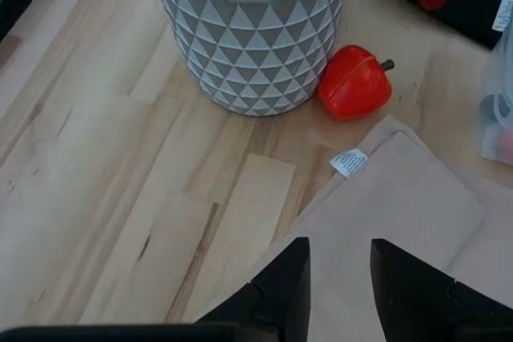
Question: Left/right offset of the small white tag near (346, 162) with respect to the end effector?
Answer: 20mm right

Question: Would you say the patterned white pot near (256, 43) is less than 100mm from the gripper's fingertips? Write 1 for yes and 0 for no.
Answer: 0

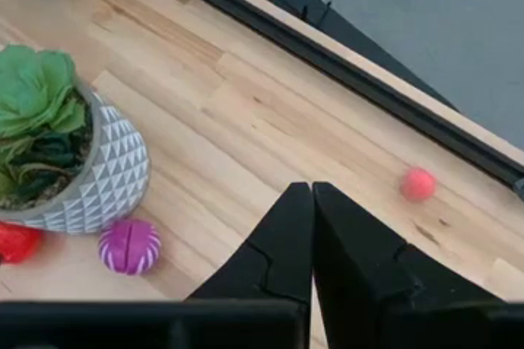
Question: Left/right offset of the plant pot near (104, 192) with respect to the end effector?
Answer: 152mm left

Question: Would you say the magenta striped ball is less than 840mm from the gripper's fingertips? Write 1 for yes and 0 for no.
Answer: 1

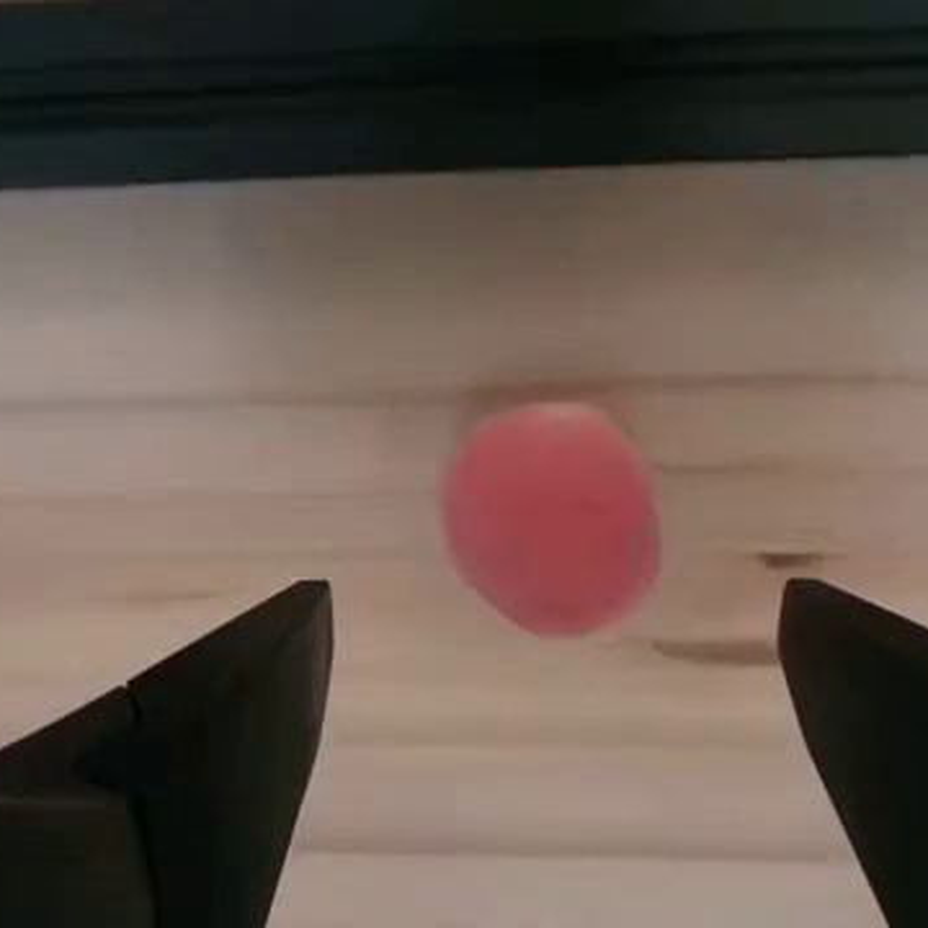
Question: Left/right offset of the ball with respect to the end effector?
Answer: 3mm left

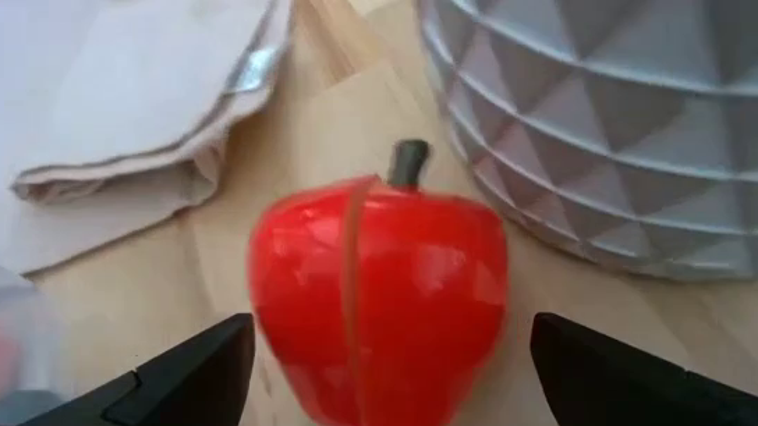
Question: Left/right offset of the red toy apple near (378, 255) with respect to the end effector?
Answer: 7mm left

